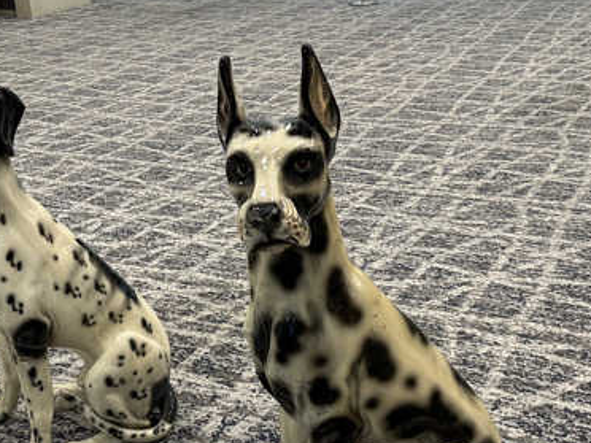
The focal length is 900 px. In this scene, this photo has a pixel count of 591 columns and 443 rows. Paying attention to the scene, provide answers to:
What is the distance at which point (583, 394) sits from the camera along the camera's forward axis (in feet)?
7.06

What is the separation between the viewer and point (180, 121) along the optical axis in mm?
4618

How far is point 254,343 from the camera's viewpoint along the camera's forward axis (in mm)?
1347

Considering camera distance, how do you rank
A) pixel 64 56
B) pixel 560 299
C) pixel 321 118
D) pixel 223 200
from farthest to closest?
pixel 64 56 > pixel 223 200 > pixel 560 299 > pixel 321 118

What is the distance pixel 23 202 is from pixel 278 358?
62cm

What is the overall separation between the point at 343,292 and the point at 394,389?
0.17 m

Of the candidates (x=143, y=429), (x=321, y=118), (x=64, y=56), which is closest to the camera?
(x=321, y=118)

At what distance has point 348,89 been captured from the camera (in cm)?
511

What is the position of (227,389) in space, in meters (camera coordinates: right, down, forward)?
(-0.16, 0.41, 2.16)

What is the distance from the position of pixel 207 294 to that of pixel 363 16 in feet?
16.7

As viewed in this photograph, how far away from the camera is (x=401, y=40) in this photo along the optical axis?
6413 mm

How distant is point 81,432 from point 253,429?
0.39 m

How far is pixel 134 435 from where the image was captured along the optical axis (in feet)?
6.06

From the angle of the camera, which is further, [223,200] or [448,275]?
[223,200]

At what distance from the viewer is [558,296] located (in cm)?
265

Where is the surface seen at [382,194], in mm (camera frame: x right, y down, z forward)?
(326, -98, 3507)

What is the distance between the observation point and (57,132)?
14.5ft

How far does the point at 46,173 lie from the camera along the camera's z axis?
381cm

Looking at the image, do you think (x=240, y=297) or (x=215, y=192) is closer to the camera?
(x=240, y=297)

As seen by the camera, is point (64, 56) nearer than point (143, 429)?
No

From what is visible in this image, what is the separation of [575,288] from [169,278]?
47.7 inches

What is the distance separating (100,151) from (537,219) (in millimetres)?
1972

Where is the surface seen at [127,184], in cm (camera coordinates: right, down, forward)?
(-69, -15, 366)
